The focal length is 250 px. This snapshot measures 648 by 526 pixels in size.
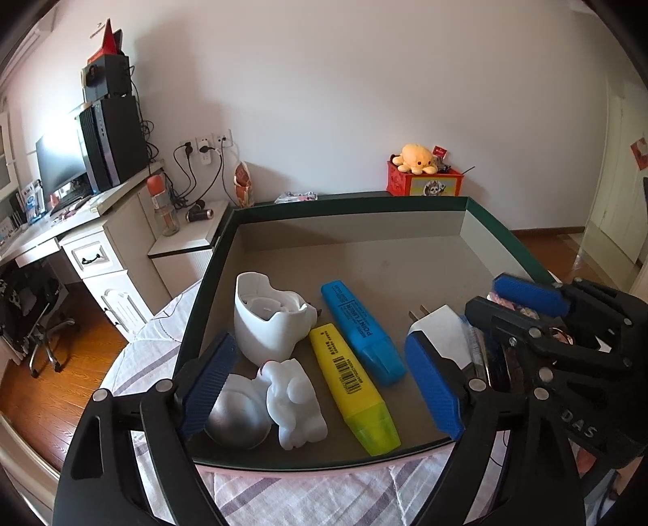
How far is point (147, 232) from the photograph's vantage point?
842 mm

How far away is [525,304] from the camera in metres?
0.116

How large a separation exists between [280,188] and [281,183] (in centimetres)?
2.6

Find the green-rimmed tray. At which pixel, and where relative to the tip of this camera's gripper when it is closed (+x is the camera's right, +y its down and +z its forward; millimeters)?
[405, 200], offset (96, -108, 126)

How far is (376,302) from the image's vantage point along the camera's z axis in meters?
0.211

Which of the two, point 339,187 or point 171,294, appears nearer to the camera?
point 171,294

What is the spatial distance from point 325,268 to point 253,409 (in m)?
0.163

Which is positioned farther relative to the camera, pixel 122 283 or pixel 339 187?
pixel 339 187

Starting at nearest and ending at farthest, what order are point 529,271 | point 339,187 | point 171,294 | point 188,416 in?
point 188,416
point 529,271
point 171,294
point 339,187

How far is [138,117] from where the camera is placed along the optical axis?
738 mm

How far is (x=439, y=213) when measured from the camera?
26.7 cm

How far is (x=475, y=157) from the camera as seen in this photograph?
1124 millimetres

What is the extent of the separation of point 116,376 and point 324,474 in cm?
19.6

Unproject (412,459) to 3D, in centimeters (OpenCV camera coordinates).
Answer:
(4.1, 8.5, 7.9)

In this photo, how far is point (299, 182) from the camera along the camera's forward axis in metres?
1.142

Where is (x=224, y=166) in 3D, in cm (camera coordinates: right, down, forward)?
(-43.5, -46.7, 103.8)

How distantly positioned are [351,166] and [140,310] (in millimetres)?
1138

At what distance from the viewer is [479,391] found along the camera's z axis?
0.204ft
